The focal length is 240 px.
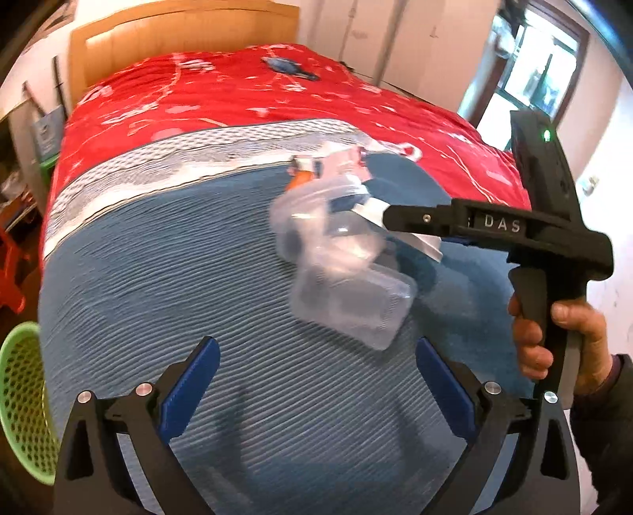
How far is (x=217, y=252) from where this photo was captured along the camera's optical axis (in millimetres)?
213

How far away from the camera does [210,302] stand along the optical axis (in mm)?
181

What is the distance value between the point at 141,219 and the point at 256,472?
0.863 ft

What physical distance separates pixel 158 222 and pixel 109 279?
83 mm

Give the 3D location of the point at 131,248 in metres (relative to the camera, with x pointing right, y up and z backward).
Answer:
(-0.184, 0.022, -0.193)

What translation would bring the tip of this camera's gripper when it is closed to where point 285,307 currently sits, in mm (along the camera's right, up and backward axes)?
(-23, 5, -62)

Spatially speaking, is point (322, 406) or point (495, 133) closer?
point (322, 406)

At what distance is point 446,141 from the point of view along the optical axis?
62.7 cm

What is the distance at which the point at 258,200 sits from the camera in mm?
269

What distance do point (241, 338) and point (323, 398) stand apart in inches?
2.86

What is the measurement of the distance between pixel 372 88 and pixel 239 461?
1522mm

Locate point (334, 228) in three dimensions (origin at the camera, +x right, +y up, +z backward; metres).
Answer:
(0.015, 0.031, -0.183)

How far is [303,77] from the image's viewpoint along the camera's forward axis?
95.7 cm

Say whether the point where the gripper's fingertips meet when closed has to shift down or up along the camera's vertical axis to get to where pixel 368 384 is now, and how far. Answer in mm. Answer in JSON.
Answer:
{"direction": "down", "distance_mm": 49}

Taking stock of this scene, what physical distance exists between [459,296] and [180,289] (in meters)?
0.259

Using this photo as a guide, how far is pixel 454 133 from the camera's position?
31.83 inches

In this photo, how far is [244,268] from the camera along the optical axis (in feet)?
0.684

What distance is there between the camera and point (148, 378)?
0.427 feet

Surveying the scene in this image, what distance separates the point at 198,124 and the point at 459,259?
507 mm

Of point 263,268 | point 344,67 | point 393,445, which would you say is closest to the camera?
point 393,445

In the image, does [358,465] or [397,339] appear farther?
[397,339]

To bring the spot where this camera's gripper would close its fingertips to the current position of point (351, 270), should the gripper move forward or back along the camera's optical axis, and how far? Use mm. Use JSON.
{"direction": "forward", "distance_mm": 43}

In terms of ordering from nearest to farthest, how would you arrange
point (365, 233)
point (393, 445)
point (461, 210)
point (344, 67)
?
point (461, 210) < point (393, 445) < point (365, 233) < point (344, 67)

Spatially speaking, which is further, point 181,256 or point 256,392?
point 181,256

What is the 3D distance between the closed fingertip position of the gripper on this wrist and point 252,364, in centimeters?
6.0

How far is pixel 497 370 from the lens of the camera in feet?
0.550

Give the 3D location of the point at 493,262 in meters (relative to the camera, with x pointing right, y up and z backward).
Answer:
(0.235, 0.010, -0.260)
